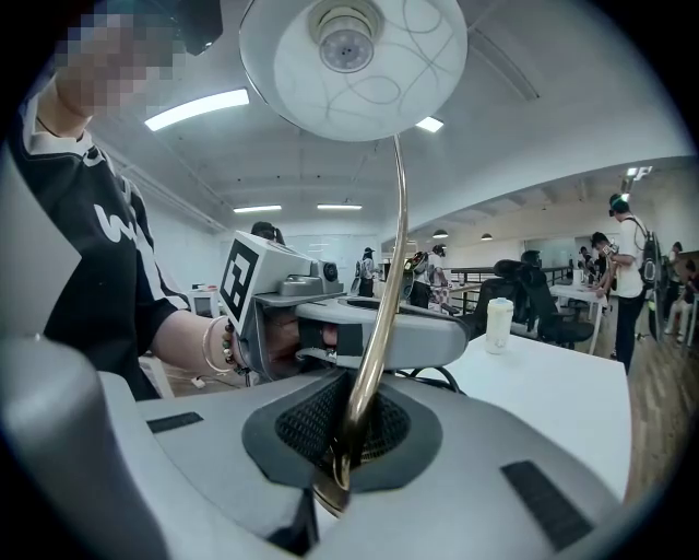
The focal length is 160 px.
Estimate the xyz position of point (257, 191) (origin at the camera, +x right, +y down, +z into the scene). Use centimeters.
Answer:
(-264.0, -267.7, 402.0)

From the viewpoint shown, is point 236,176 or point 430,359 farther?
point 236,176

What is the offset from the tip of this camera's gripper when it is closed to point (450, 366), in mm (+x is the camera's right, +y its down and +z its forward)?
(332, 209, 345)

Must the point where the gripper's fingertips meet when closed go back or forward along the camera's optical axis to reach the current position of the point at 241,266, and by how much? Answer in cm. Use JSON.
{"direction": "forward", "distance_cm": 3.0}

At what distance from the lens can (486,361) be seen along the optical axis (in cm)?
42.9

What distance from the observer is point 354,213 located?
5.415 metres

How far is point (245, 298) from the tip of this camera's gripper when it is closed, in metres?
0.092

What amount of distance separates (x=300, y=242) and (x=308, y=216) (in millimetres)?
910

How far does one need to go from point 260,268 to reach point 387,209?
224.79 inches

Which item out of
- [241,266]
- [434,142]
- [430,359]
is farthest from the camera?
[434,142]

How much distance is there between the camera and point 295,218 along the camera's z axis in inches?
198.71

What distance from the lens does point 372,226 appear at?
18.433 feet

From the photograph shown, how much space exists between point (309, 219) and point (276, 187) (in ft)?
4.781

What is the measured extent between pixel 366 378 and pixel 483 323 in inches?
63.59

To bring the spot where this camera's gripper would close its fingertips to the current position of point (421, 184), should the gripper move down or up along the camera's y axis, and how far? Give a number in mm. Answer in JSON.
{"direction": "up", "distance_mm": 2438}

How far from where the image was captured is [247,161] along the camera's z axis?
2.824 metres

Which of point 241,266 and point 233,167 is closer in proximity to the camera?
point 241,266

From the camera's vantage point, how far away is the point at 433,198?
3.189m

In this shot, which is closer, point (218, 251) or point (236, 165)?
point (236, 165)

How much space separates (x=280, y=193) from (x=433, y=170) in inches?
161.60

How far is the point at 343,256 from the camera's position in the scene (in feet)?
18.073

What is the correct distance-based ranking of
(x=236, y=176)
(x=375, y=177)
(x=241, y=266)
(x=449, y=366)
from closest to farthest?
1. (x=241, y=266)
2. (x=449, y=366)
3. (x=236, y=176)
4. (x=375, y=177)

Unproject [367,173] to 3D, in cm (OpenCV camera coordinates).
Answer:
(48.6, -298.0, 390.0)

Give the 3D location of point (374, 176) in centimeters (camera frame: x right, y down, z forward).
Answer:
(68.5, -299.7, 405.9)

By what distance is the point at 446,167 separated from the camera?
2620mm

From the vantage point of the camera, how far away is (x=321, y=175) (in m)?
3.895

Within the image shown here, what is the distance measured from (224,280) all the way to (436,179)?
409.7cm
